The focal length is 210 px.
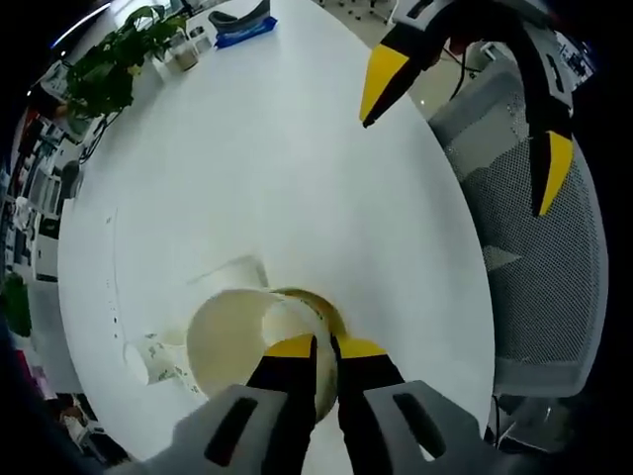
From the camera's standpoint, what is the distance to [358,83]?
271 millimetres

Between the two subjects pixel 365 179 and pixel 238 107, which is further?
pixel 238 107

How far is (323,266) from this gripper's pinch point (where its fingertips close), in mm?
98

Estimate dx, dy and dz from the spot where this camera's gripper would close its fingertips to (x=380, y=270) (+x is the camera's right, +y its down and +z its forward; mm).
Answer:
(65, -15, 91)

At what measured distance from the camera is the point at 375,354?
0.259ft

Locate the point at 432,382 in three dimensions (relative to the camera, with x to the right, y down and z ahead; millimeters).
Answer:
(135, 176, 182)

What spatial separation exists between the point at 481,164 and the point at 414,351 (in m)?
0.265

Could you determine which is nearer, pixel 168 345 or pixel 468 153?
pixel 168 345

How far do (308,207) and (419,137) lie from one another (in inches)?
7.30

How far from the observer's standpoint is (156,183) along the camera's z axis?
0.261 meters

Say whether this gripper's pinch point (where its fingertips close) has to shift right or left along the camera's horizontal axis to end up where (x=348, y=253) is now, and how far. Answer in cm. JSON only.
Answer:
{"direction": "right", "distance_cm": 3.1}

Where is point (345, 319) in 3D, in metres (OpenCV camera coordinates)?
(0.025, 0.085, 0.207)

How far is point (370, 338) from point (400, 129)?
26.9 cm

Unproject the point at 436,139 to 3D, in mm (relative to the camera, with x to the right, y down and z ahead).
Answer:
(174, -149, 257)

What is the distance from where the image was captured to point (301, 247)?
0.225m

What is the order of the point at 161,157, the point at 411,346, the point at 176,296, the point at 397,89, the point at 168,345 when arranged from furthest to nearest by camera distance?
the point at 161,157, the point at 176,296, the point at 411,346, the point at 168,345, the point at 397,89

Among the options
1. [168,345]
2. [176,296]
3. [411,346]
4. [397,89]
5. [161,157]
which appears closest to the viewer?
[397,89]

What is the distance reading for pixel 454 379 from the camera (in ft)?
0.588

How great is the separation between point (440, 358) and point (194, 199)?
377mm

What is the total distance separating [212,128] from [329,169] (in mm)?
212

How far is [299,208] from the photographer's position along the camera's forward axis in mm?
234

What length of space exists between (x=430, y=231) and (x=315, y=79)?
0.974ft

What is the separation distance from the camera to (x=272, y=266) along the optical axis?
22.3 cm

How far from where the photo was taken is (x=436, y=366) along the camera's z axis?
187 mm

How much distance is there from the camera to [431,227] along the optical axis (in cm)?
22.0

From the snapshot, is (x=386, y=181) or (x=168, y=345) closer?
(x=168, y=345)

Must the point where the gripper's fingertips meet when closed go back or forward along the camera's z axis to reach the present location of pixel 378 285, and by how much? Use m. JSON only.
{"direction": "forward", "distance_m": 0.088}
